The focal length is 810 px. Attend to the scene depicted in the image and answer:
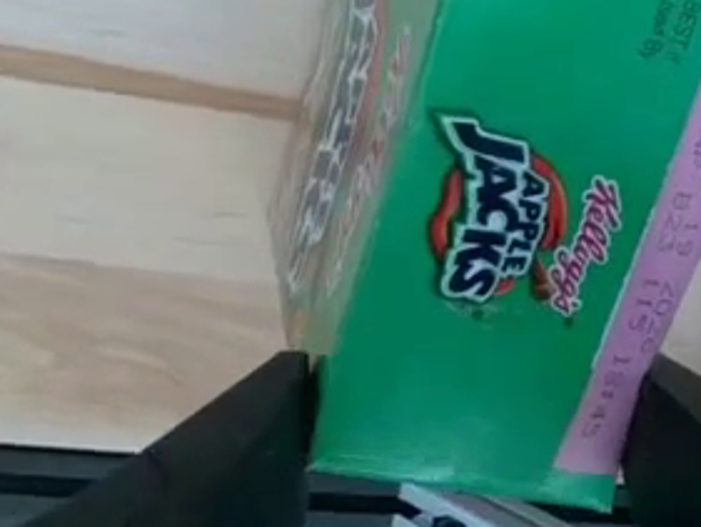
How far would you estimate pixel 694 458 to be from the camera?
80mm

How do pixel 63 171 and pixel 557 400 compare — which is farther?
pixel 63 171

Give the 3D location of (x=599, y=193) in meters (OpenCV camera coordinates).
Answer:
(0.027, -0.008, 0.087)

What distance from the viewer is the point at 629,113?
0.085 metres

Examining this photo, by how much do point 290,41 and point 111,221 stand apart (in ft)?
0.208

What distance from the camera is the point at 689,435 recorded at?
0.081m

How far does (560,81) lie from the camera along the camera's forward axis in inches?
3.28

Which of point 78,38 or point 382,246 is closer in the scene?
point 382,246

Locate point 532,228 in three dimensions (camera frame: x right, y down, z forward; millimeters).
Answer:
(20, -4, 88)

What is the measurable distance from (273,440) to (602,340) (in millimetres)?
39

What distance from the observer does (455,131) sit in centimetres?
8.4

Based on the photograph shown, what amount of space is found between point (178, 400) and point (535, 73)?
6.43 inches

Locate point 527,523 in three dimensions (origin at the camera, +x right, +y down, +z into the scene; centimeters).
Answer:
(4.9, 7.1, 22.0)

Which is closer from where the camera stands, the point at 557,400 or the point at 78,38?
the point at 557,400

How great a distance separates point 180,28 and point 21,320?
0.276 ft

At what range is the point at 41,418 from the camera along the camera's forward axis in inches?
8.52

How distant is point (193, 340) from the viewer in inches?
8.53

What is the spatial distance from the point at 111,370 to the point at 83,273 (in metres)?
0.028

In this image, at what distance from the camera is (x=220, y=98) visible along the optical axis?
7.84 inches

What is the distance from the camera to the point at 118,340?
0.701ft
